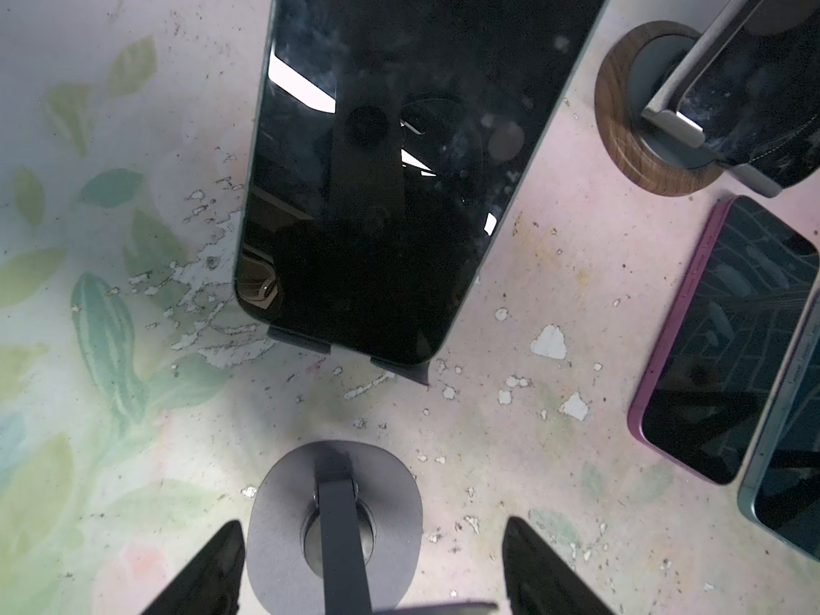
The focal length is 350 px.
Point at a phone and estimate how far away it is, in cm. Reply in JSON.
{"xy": [739, 308], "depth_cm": 20.2}
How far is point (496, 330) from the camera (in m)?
0.186
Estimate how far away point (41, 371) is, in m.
0.151
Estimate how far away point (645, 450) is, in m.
0.200
